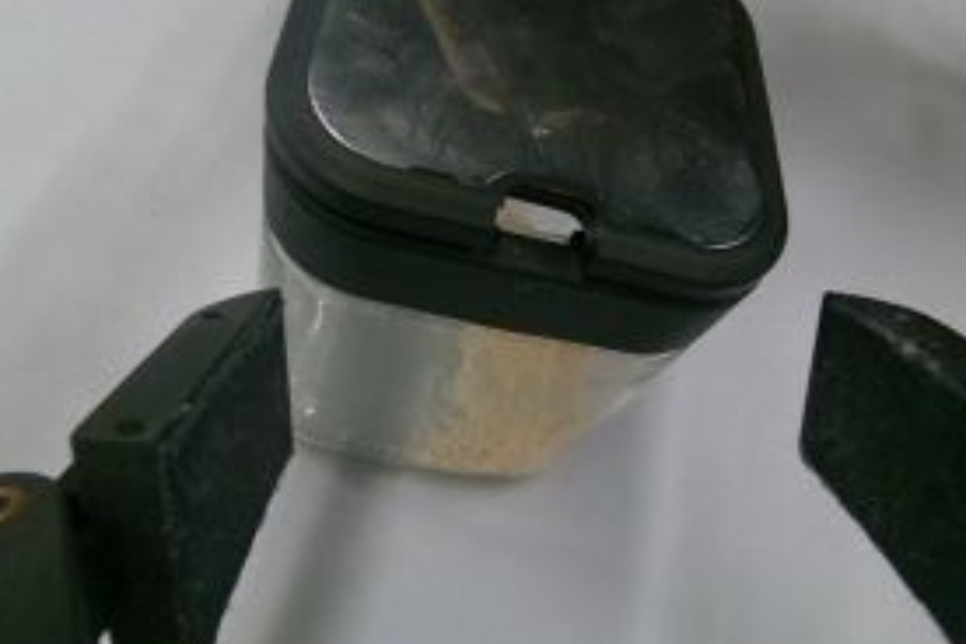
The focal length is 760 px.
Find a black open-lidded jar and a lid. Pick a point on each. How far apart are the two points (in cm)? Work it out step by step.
Black open-lidded jar: pixel (526, 180), depth ≈ 10.0 cm
Lid: pixel (516, 61), depth ≈ 11.1 cm
Difference in the image plane ≈ 2.0 cm
Depth difference = 11.1 - 10.0 = 1.1 cm
Straight-line distance = sqrt(difference in the image plane^2 + depth difference^2) = sqrt(2.0^2 + 1.1^2) = 2.3 cm
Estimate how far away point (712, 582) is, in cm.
17.4
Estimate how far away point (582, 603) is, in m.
0.163
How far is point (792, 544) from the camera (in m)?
0.184
